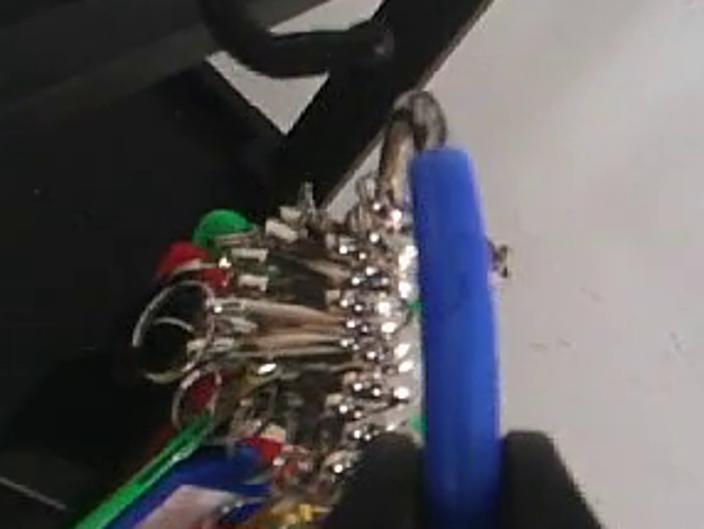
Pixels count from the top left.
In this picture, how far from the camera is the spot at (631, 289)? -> 17.8 inches
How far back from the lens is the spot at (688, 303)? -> 17.4 inches
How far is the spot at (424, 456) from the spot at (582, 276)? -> 14.3 inches
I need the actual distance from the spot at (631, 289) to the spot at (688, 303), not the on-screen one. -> 0.9 inches
